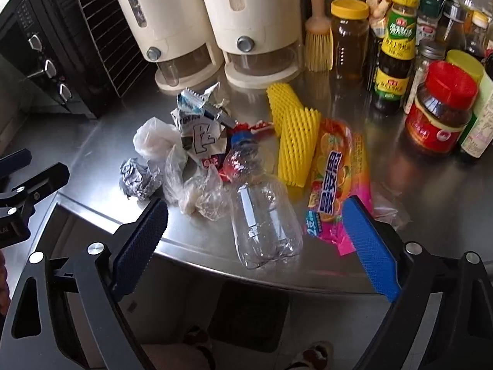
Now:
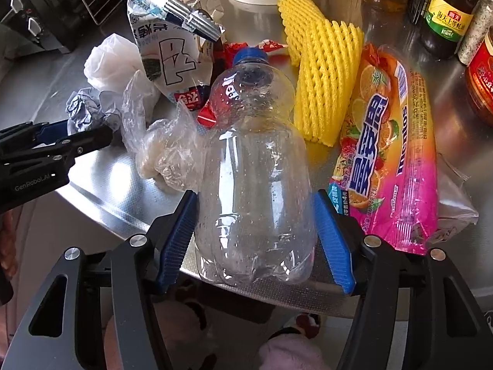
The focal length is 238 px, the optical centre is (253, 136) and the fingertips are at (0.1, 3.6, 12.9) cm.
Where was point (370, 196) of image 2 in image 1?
[334, 214]
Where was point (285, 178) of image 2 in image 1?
[278, 208]
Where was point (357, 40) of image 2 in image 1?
[315, 119]
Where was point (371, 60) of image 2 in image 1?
[327, 129]
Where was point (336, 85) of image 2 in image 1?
[302, 150]
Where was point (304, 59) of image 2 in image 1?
[283, 134]
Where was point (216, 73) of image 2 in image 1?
[229, 146]
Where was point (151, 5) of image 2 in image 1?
[193, 106]
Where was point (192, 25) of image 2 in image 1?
[219, 120]
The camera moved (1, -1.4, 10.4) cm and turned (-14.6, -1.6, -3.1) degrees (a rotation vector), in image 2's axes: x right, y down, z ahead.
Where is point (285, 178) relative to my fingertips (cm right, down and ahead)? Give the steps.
In image 1: (278, 208)
Lens distortion: too large to triangulate
Depth ~ 11.0 cm
Right of the camera = (x - centre x) * depth / focal length = (285 - 253) * 11.0 / 238 = 1.5 cm
Down from the camera = (y - centre y) * depth / focal length = (178 - 136) * 11.0 / 238 = 1.9 cm
From the fingertips = (right, down, depth) - fingertips = (1.5, 1.9, 11.0) - (0.1, 3.6, 12.9) = (1.4, -1.7, -1.9) cm
Between the fingers? no
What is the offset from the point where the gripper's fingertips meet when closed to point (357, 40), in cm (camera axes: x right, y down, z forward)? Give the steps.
In image 1: (315, 119)
Lens distortion: too large to triangulate
Depth ~ 14.9 cm
Right of the camera ~ 7.5 cm
Down from the camera ~ -6.9 cm
From the fingertips = (right, down, depth) - fingertips = (7.5, -6.9, 14.9) - (0.1, 3.6, 12.9) = (7.4, -10.5, 2.0) cm
Between the fingers? no
